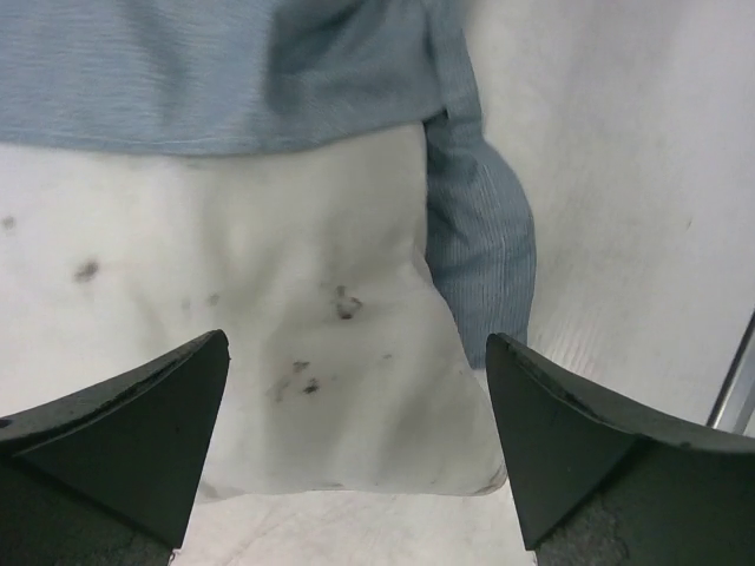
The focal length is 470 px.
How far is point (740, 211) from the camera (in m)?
0.30
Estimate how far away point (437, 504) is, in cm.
31.7
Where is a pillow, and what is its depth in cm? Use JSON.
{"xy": [135, 254], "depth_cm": 18.2}
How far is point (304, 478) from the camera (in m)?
0.19
